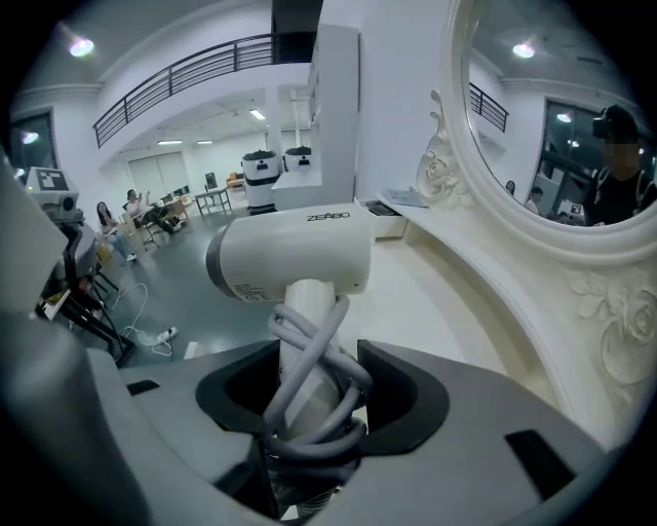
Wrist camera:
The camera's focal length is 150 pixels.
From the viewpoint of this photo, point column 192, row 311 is 110.0 centimeters away.
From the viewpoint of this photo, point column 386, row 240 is 40.7 centimeters away.
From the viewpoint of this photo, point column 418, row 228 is 36.4 centimeters away.
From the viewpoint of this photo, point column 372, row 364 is 8.6 centimeters away.
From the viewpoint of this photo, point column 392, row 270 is 32.0 centimeters away.
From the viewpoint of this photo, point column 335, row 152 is 92.8 centimeters away.
